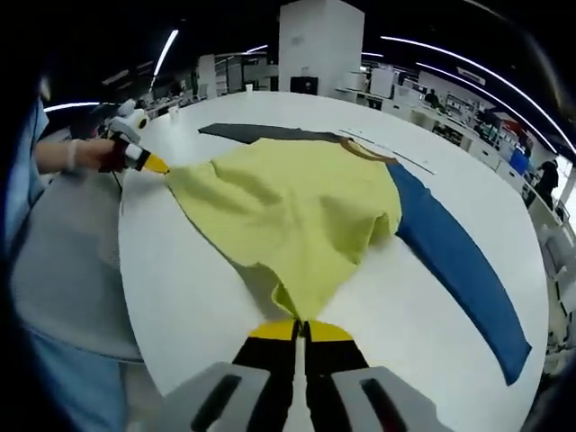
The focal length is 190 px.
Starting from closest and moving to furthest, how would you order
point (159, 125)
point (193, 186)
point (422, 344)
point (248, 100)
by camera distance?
1. point (422, 344)
2. point (193, 186)
3. point (159, 125)
4. point (248, 100)

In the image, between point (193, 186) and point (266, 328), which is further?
point (193, 186)

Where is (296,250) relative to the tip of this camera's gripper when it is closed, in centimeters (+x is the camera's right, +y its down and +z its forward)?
(-1.2, -3.8, 3.1)

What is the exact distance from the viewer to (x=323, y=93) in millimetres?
2193

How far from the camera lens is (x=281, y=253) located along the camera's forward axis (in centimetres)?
15.6

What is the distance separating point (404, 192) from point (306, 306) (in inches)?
9.36

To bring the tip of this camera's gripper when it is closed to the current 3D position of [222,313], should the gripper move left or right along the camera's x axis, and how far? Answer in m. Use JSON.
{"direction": "left", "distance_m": 0.074}

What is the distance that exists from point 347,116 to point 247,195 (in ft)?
2.01

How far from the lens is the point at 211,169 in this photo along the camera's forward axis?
26.9 cm

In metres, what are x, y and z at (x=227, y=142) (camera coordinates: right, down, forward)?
(-0.167, -0.207, 0.395)

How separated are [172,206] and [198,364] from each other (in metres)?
0.21

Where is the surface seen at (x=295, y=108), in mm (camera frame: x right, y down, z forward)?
(-8, -507, 677)

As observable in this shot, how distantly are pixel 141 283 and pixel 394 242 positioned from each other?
0.933 ft

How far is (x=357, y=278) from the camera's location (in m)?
0.17

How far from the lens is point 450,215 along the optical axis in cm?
23.6

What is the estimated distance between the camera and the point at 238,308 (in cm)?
14.4

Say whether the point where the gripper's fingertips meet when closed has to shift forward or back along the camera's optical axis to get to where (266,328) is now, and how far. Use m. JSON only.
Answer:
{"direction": "back", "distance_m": 0.035}

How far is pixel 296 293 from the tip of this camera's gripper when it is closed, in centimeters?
1.6

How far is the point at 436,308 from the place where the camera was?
14.0 centimetres

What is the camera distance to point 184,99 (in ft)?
11.99

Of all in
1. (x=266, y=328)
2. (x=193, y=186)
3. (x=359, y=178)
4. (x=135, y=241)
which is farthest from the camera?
(x=359, y=178)

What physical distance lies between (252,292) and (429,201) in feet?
0.95

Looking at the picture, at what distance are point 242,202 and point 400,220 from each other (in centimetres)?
19.4

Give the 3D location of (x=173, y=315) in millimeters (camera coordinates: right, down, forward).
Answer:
(-111, 76, 131)

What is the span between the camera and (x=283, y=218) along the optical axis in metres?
0.18

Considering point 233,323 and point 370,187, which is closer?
point 233,323
